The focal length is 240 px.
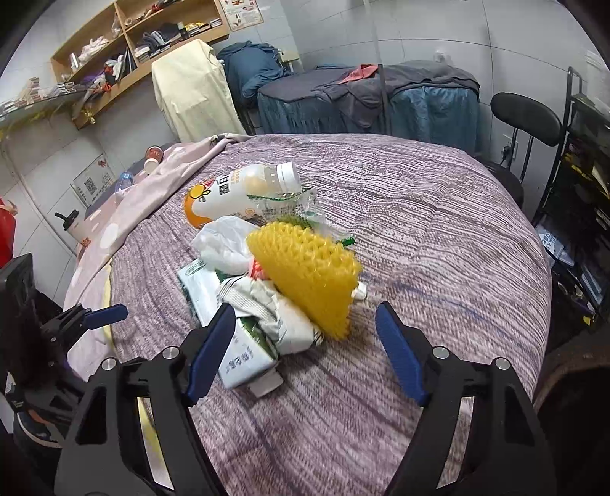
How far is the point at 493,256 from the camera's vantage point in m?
0.135

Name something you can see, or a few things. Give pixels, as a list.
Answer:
- foam net (309,275)

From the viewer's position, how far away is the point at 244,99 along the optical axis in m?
1.674

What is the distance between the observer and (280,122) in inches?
53.02

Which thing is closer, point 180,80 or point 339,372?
point 339,372

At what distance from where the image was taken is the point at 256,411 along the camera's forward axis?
0.480 ft

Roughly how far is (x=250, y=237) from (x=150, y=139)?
2.114 metres

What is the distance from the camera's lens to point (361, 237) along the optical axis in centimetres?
19.7

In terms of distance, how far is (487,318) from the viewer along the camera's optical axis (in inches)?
4.39

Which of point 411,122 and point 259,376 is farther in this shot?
point 411,122

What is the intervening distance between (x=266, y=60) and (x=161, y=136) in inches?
49.47

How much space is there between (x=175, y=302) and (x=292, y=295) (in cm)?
14.9

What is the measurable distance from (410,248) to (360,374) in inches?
3.94

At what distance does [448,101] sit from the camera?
1.840 ft

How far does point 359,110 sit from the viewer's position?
603 mm

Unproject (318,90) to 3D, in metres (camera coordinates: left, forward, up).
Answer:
(-0.043, 0.725, 0.572)

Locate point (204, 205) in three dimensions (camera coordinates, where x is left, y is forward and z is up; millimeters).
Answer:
(115, 246, 47)

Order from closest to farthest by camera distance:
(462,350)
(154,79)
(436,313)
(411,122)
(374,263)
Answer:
(462,350) → (436,313) → (374,263) → (411,122) → (154,79)
